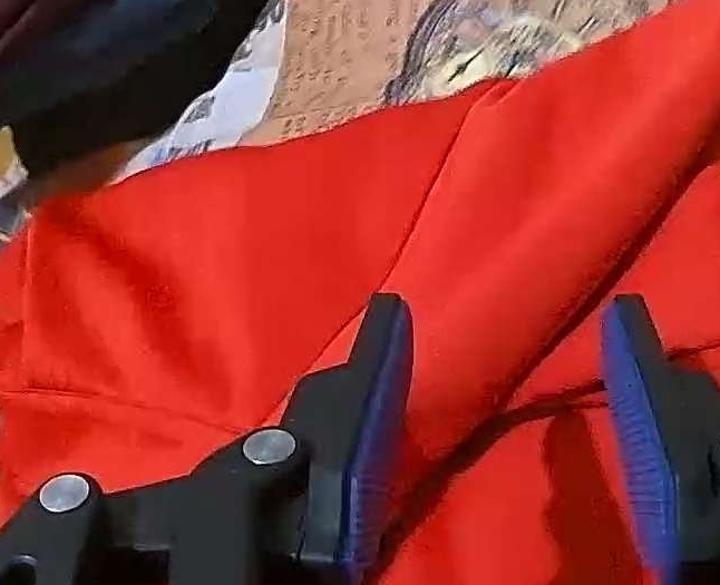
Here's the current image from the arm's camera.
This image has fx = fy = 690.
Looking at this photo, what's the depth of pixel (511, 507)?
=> ~0.166 m.
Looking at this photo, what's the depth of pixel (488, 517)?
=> ~0.168 m.
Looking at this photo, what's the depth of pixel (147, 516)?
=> ~0.079 m.
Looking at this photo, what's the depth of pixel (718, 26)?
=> ~0.159 m.
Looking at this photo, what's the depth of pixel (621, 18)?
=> ~0.286 m.
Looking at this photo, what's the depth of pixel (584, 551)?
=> ~0.151 m.
